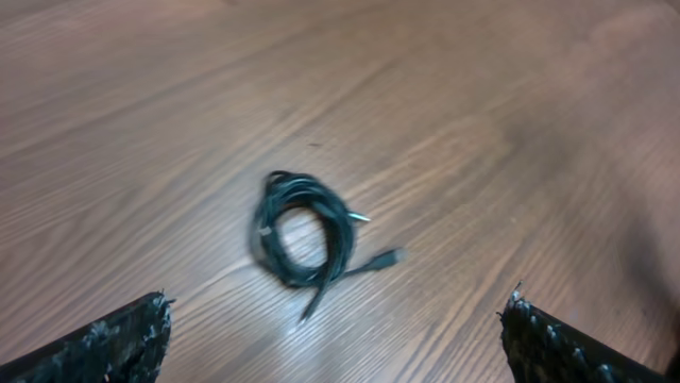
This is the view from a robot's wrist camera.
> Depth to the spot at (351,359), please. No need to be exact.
324 mm
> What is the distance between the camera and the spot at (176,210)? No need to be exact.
341 mm
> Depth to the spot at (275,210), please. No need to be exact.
336 mm
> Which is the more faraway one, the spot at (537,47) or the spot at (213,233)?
the spot at (537,47)
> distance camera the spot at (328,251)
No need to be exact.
356 mm
